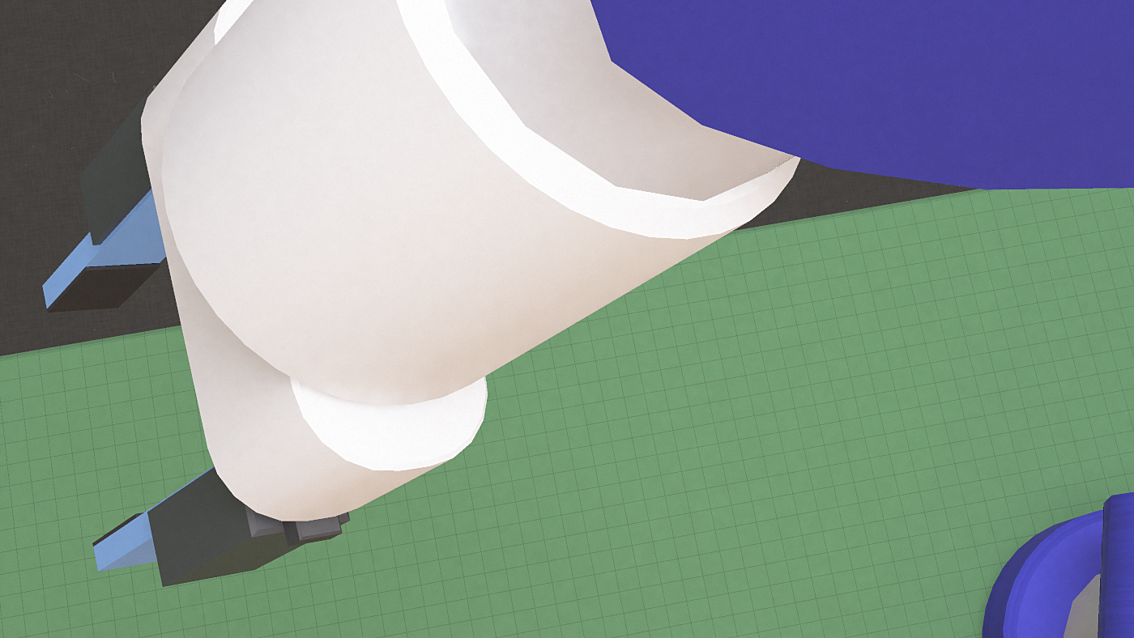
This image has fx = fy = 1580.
Estimate the distance between the camera and pixel (684, 102).
The camera is 168 mm from pixel (684, 102).
Depth of pixel (720, 413) minus depth of pixel (329, 165)?
About 440 mm further away.
which is deeper pixel (957, 304) or pixel (575, 171)
Pixel (957, 304) is further.
Tell me the distance between the camera and pixel (1007, 593).
I'd estimate 608 mm.
I'd like the distance from the camera to pixel (577, 363).
Estimated at 649 mm.
Say how far pixel (575, 171) is from pixel (577, 363).
Looks like 460 mm.
